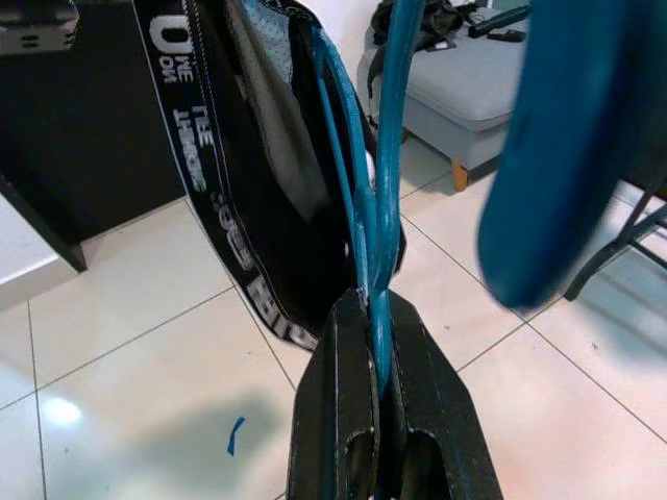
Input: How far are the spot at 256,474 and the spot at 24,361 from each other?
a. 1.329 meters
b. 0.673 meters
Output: b
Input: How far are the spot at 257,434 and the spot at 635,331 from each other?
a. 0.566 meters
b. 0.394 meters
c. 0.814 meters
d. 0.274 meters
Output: c
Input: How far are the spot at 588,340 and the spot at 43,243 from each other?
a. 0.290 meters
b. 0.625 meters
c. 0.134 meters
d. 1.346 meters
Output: d
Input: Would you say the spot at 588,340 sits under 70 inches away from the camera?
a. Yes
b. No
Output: a
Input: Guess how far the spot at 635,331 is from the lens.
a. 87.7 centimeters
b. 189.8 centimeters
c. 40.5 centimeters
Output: a
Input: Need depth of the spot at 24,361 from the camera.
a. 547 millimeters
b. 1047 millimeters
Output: b
